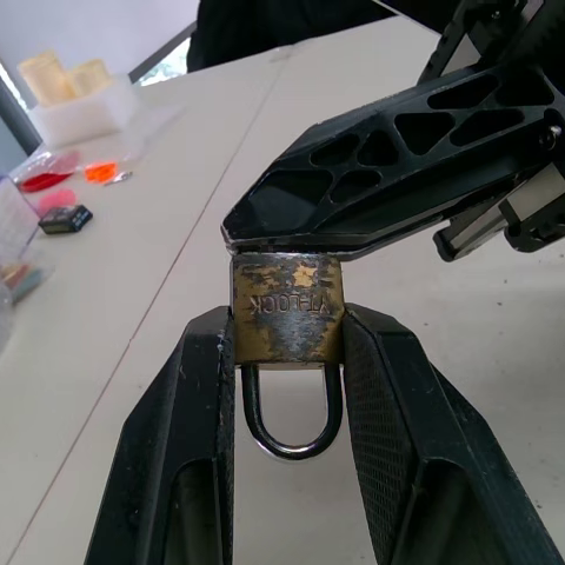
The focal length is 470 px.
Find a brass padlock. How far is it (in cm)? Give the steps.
Location: (287, 297)
Edges: (233, 309), (344, 309)
Size in pixels = 344 − 233 = 111 px
Physical size ≈ 2.3 cm
Distance = focal length × physical size / size in pixels = 470 × 2.3 / 111 = 9.7 cm
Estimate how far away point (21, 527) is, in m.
0.222
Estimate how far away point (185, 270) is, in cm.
33.2
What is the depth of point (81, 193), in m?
0.503
